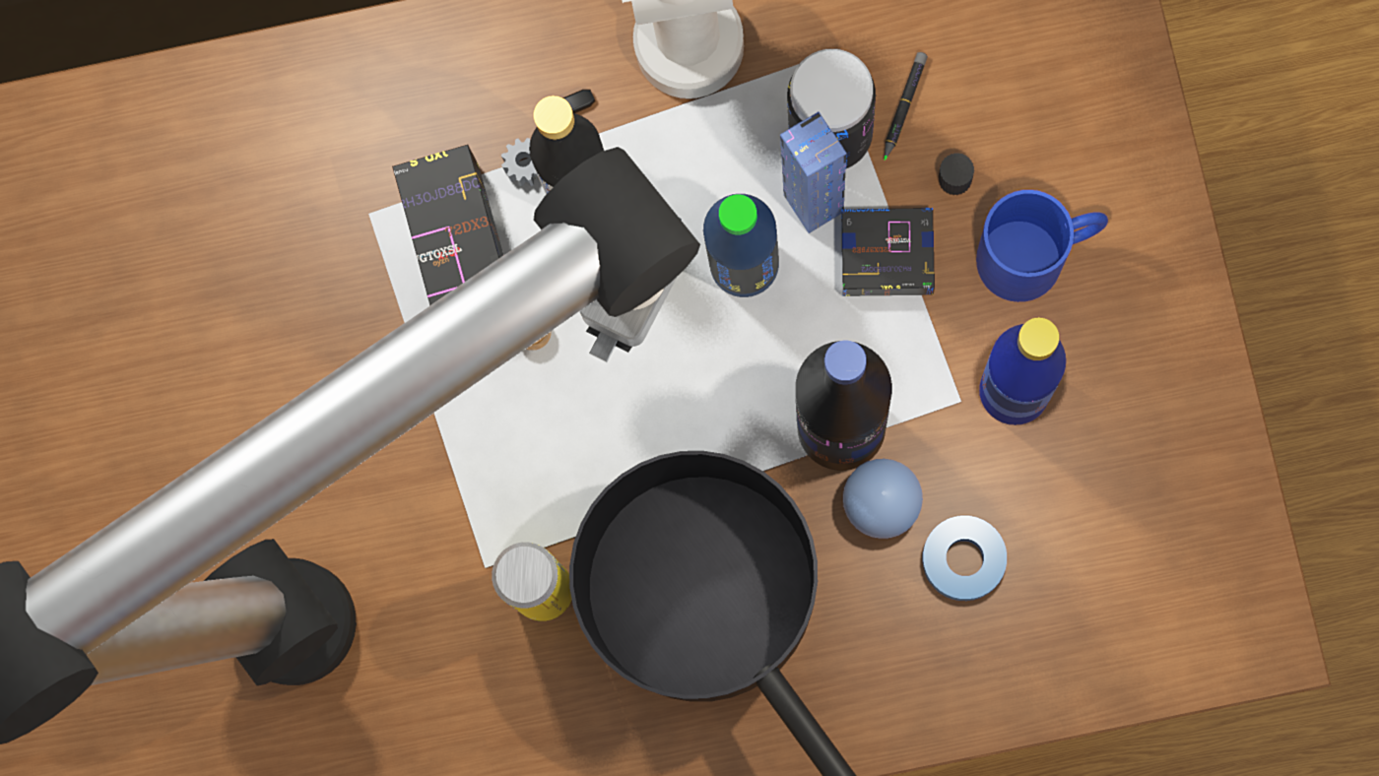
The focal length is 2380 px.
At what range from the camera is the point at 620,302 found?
1644mm

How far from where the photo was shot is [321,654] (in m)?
1.995

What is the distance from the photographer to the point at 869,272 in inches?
80.01

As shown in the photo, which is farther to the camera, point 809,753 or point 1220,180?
point 1220,180

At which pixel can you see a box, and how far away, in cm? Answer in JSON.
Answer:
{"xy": [447, 219], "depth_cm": 202.3}

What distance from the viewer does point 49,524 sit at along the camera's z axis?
81.21 inches

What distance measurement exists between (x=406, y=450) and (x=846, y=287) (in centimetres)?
40.5

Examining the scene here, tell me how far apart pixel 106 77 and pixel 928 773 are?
4.034 feet

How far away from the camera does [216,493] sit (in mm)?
1547

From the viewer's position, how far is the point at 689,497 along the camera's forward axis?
203.1 cm

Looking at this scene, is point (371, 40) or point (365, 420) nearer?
point (365, 420)

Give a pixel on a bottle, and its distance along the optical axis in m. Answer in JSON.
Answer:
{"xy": [1022, 372], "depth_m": 1.868}

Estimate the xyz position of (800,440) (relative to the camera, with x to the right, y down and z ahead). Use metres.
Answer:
(0.094, 0.045, 2.025)

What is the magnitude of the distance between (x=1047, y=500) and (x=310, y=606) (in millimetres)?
623

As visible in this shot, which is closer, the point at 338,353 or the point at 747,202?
the point at 747,202

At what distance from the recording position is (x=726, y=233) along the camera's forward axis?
191.7 cm

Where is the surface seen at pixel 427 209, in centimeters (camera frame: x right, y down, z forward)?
(-22.3, -15.2, 202.6)

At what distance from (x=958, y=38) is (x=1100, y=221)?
0.230 metres

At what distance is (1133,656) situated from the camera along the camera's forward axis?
1993 millimetres
